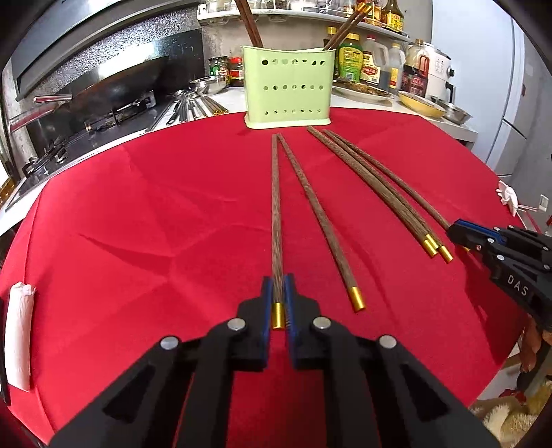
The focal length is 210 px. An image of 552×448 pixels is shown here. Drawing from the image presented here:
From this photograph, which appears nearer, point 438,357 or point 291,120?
point 438,357

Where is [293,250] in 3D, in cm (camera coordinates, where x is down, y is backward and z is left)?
(1.3, -15.4, -1.3)

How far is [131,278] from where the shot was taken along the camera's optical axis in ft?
0.446

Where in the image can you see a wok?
[114, 86]

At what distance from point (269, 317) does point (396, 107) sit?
0.701 metres

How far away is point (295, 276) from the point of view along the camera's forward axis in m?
0.140

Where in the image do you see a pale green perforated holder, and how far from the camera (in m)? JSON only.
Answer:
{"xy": [288, 90], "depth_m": 0.265}

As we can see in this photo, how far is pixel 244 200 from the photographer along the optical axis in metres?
0.191

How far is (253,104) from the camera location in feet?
0.913

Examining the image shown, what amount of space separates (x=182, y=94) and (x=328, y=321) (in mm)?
733

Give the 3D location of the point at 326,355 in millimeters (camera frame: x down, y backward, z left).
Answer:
(44, -65, -18)

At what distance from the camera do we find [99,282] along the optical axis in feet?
0.431

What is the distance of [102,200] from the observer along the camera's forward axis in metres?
0.204

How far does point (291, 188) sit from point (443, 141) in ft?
1.324

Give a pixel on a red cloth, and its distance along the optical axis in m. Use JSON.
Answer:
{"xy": [138, 224], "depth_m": 0.174}

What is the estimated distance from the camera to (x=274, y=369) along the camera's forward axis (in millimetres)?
101

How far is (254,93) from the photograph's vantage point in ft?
0.864

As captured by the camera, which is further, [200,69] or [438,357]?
[200,69]

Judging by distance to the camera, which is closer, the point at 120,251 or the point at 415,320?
the point at 415,320

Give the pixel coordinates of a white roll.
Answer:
[19,334]

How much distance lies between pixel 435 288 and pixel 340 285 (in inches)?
3.19
